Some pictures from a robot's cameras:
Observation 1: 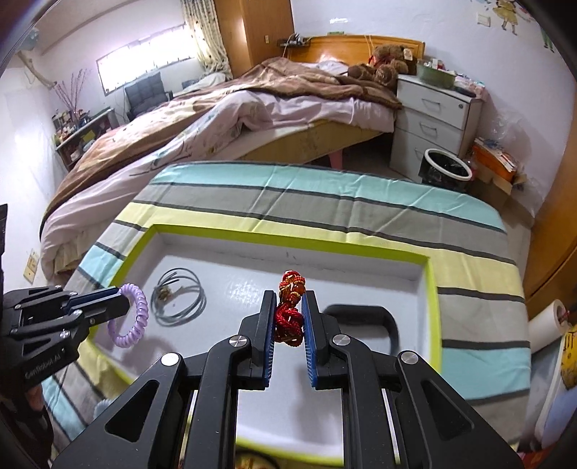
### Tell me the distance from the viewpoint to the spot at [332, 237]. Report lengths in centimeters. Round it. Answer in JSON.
{"estimate_cm": 22}

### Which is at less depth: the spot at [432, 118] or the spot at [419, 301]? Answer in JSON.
{"estimate": "spot at [419, 301]"}

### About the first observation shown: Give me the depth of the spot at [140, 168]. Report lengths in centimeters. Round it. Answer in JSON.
{"estimate_cm": 51}

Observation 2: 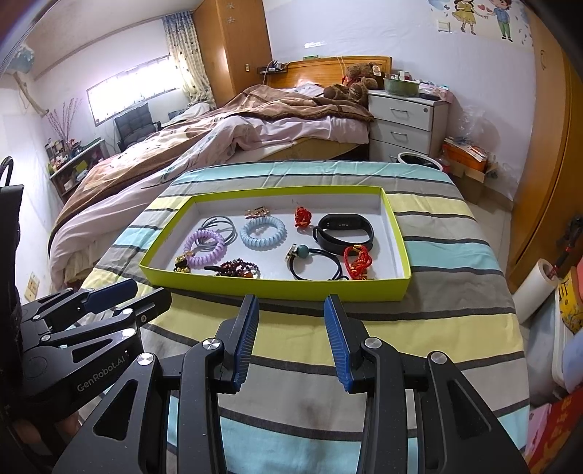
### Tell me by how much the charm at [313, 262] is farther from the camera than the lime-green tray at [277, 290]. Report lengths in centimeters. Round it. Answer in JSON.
{"estimate_cm": 4}

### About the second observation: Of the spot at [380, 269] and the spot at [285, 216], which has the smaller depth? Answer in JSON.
{"estimate": "spot at [380, 269]"}

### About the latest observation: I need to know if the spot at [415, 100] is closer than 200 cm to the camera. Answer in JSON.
{"estimate": true}

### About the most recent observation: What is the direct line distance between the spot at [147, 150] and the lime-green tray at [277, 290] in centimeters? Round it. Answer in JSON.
{"estimate_cm": 144}

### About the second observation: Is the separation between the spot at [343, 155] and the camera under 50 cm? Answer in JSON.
{"estimate": false}

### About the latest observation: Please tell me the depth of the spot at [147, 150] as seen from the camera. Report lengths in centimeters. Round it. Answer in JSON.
{"estimate_cm": 112}

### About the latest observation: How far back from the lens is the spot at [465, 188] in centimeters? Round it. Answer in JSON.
{"estimate_cm": 105}

